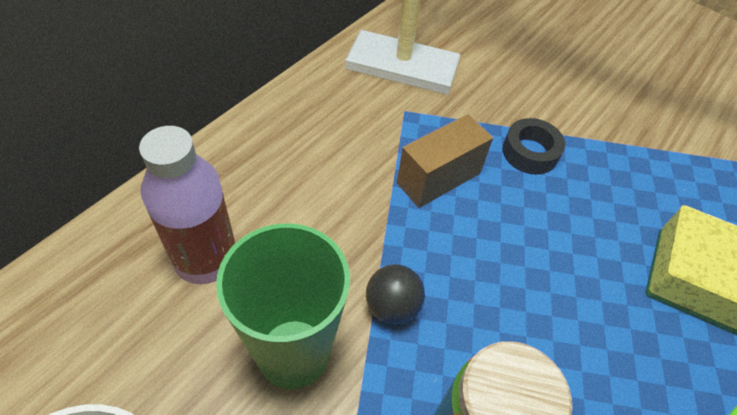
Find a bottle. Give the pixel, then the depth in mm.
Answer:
[185,204], 343 mm

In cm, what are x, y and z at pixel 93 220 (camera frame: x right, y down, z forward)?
(-22.1, 1.0, 44.6)

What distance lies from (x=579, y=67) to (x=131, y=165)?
482 millimetres

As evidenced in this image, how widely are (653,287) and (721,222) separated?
7.6cm

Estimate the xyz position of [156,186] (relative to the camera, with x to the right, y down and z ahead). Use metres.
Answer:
(-0.128, -0.013, 0.336)

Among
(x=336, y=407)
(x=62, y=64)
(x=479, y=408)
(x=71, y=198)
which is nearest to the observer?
(x=479, y=408)

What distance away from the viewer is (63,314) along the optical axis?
399mm

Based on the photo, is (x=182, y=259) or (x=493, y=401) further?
(x=182, y=259)

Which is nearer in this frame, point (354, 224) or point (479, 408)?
point (479, 408)

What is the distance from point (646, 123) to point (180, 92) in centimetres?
47.0

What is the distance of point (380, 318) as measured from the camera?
1.281 ft

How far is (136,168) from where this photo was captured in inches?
22.94

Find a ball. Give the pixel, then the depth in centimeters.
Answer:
[395, 294], 37.9 centimeters

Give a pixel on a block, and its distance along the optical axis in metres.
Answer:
[442, 160], 0.442 metres

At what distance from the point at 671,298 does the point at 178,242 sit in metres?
0.365

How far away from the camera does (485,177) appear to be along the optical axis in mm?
496

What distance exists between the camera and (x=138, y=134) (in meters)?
0.559

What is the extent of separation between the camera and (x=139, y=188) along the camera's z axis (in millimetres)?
466

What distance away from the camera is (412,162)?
445 millimetres

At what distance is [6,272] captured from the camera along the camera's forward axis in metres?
0.415
